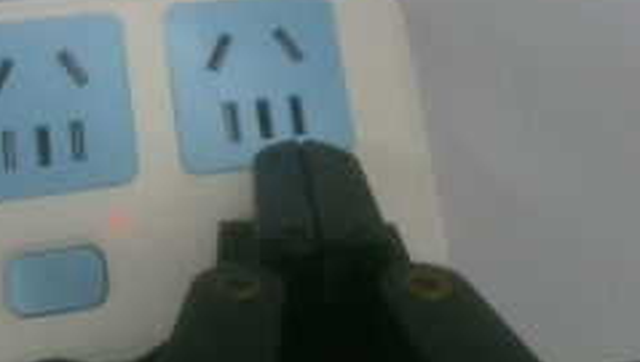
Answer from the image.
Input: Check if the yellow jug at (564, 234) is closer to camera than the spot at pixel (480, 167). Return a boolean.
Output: Can't see any yellow jug
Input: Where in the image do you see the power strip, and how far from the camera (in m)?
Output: (44, 183), 0.102 m
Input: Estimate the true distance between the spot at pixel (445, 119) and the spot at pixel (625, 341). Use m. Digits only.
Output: 0.070
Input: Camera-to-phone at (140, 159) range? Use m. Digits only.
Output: Not in this picture
